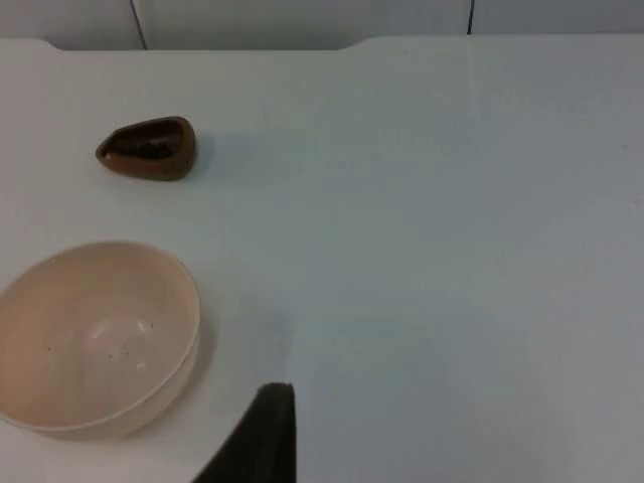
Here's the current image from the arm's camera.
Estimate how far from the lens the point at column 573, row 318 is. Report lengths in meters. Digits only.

0.459

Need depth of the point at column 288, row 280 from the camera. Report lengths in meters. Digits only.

0.500

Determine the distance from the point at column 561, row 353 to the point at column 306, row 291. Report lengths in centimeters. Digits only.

19.5

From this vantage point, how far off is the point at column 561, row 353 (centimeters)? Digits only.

44.0

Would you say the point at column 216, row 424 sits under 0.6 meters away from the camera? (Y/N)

Y

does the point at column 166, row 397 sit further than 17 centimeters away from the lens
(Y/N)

Y

